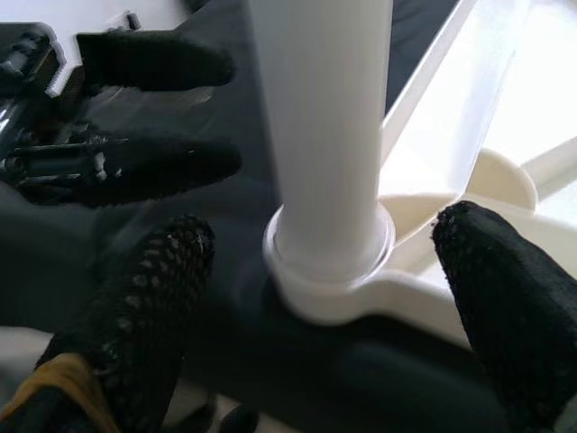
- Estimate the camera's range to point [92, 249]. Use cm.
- Around 24.3 centimeters.
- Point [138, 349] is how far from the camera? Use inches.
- Around 2.4 inches.
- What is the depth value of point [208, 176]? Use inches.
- Around 5.8 inches.
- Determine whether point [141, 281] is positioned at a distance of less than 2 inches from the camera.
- Nope.
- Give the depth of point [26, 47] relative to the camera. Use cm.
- Around 14.5 centimeters.
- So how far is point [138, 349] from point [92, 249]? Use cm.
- Around 21.0 centimeters.
